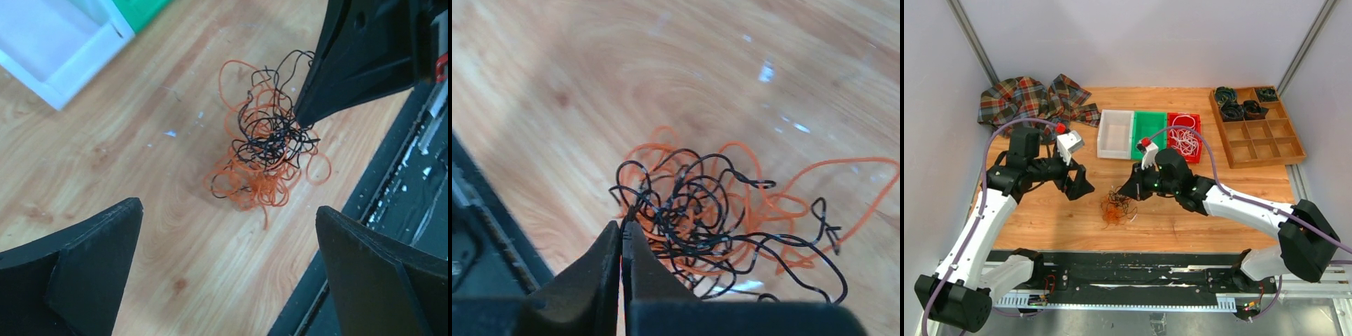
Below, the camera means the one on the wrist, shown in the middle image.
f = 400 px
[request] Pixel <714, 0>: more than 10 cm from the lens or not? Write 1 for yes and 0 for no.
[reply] 1
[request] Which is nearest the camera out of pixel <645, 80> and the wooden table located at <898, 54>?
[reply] wooden table located at <898, 54>
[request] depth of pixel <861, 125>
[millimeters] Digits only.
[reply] 229
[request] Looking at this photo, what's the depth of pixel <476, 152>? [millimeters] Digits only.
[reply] 384
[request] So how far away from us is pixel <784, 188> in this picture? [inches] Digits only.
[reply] 9.7
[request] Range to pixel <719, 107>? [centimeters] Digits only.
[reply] 27.0
